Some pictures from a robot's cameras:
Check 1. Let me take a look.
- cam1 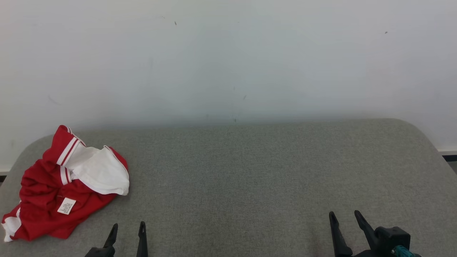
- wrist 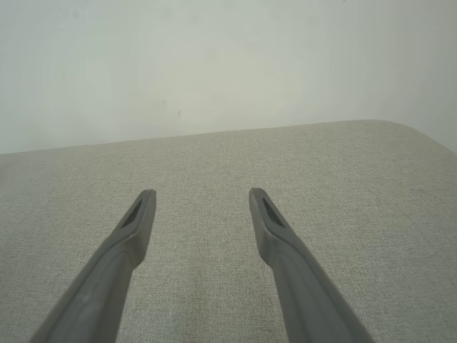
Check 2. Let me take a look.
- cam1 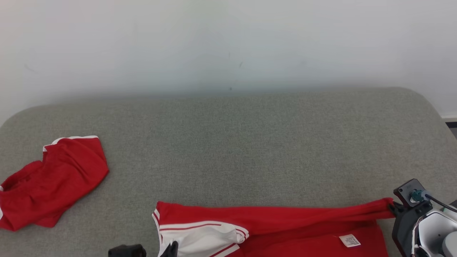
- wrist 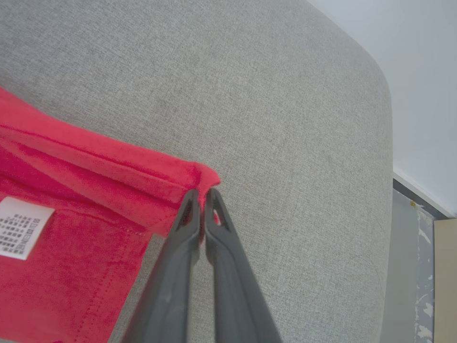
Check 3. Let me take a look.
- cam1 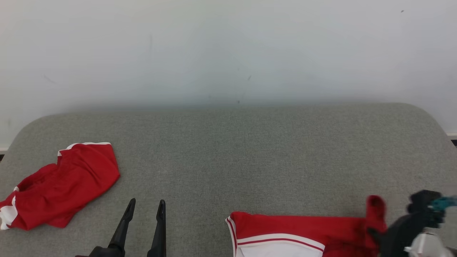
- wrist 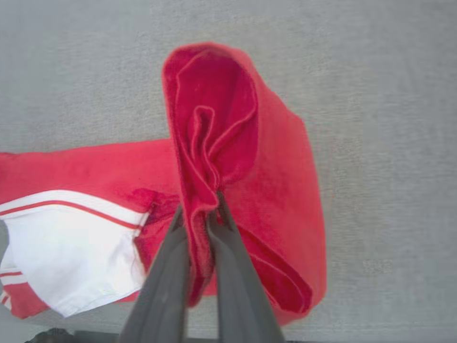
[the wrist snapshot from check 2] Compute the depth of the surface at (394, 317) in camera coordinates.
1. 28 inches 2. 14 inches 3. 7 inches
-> 1. 28 inches
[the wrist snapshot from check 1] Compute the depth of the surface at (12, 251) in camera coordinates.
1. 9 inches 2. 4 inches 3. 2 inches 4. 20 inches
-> 1. 9 inches
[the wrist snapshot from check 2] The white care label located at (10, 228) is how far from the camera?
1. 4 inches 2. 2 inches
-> 1. 4 inches
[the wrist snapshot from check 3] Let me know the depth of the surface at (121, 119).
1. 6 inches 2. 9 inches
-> 2. 9 inches
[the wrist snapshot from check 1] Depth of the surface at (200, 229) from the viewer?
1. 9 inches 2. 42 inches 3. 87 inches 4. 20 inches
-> 1. 9 inches
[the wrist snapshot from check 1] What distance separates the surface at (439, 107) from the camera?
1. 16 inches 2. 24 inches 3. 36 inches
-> 2. 24 inches
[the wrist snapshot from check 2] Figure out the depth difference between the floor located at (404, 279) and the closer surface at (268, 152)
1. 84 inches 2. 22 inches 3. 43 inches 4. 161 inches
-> 2. 22 inches
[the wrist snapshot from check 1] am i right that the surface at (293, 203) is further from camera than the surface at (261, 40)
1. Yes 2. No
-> 2. No
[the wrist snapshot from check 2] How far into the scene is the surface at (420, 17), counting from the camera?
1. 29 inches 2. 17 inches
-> 2. 17 inches
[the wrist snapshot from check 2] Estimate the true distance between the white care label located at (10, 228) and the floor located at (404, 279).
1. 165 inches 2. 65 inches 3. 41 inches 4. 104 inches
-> 3. 41 inches
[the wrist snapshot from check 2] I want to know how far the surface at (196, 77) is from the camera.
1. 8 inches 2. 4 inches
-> 1. 8 inches
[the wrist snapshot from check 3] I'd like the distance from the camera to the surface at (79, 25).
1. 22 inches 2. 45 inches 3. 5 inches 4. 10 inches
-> 4. 10 inches
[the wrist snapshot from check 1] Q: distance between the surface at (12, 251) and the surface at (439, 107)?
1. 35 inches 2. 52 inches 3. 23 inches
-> 1. 35 inches
